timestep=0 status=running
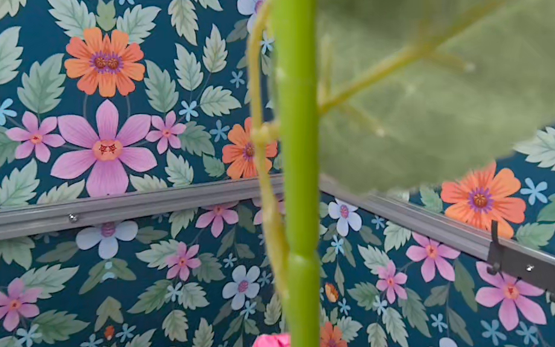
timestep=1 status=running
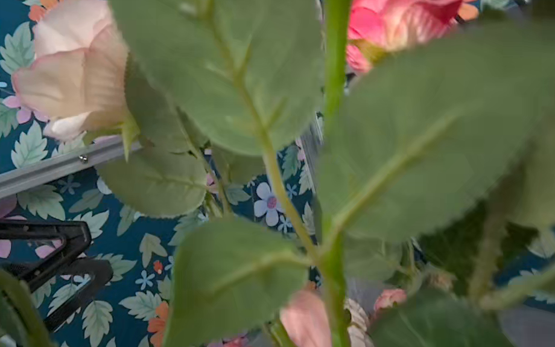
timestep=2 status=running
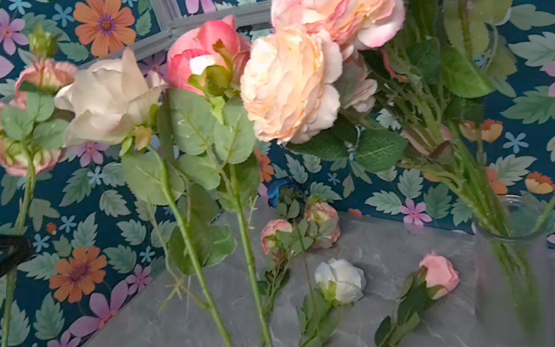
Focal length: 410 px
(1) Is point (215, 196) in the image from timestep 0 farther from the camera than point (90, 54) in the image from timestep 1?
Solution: yes
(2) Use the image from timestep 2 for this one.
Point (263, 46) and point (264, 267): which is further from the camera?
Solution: point (264, 267)
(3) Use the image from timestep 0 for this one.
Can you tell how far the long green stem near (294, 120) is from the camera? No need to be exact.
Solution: 57 millimetres
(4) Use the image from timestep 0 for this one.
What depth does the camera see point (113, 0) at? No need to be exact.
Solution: 558 millimetres
